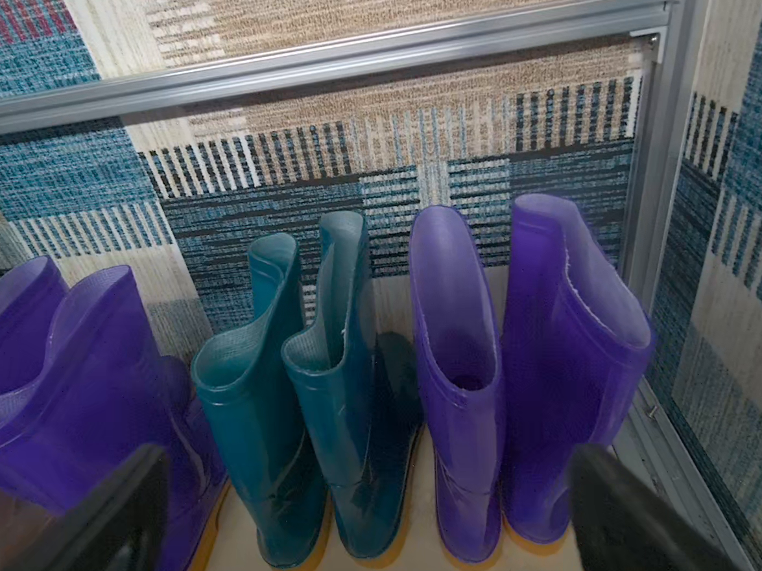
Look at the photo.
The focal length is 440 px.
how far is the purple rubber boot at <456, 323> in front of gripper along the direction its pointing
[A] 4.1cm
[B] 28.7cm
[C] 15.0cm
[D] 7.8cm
[C] 15.0cm
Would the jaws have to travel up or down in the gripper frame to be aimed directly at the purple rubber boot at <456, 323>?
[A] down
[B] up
[A] down
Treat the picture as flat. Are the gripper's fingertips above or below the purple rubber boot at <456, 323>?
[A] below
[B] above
[A] below
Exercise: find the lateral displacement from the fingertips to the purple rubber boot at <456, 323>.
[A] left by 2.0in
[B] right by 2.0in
[B] right by 2.0in
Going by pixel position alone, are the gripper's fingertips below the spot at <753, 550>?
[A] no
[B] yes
[A] no
